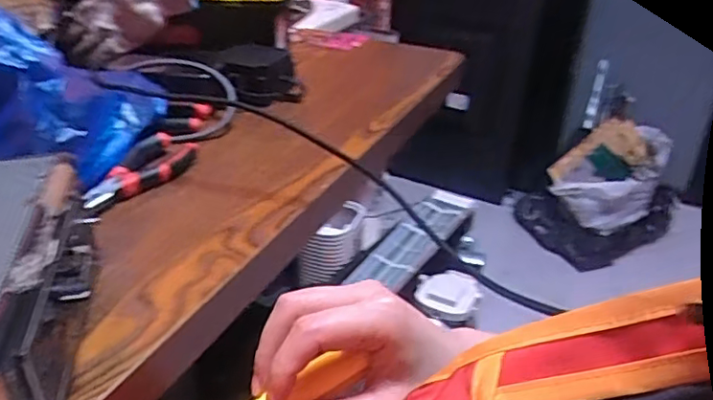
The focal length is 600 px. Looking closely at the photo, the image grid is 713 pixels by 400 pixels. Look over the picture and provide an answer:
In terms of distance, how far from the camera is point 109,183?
20.57 inches

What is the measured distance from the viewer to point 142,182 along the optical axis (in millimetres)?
541

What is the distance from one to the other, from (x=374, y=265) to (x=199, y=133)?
2.466ft

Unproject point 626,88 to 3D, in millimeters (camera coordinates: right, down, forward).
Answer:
(674, -279, 1510)

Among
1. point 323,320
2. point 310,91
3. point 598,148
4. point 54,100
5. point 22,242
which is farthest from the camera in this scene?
point 598,148

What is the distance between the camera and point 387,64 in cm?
80.2

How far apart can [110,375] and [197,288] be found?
0.283ft

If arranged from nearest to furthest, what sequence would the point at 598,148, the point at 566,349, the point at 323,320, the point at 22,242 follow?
the point at 566,349 < the point at 323,320 < the point at 22,242 < the point at 598,148

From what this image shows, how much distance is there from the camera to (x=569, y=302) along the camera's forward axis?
1476mm

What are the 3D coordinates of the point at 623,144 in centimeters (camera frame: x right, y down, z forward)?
(66.1, -13.6, 149.7)

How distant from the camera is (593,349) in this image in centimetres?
22.0

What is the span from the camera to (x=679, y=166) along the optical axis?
1461 millimetres

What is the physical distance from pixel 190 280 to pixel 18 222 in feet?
0.43

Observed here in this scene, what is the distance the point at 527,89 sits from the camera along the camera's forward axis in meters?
1.75

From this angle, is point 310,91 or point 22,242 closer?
point 22,242

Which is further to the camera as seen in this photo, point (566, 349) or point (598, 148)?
point (598, 148)

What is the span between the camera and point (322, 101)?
700 mm

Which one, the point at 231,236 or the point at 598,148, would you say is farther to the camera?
the point at 598,148

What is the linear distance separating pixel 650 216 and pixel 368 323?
1404 millimetres

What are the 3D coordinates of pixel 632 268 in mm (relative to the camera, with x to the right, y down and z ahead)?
(690, 171, 1509)

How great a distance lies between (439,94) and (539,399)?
58.6 cm

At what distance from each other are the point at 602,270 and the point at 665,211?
0.692ft

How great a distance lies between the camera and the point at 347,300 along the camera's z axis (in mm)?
291
